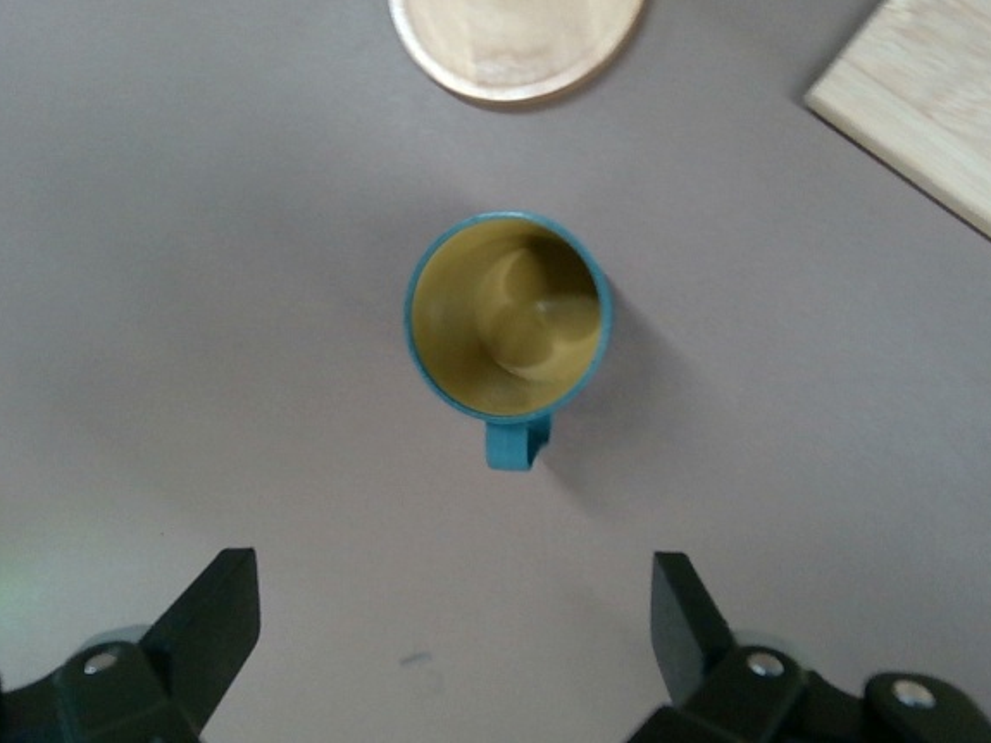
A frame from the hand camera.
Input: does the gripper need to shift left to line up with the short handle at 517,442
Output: nope
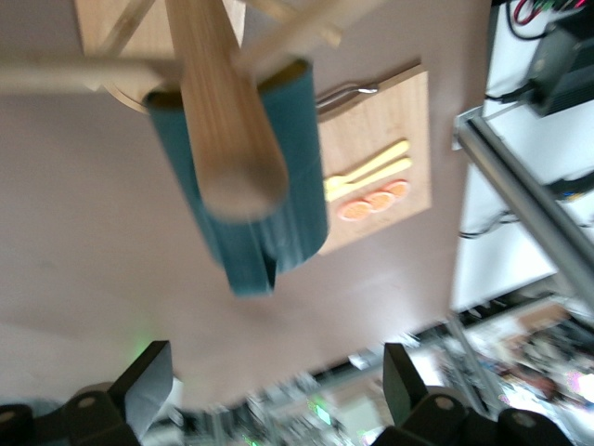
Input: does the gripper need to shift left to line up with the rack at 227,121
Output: yep
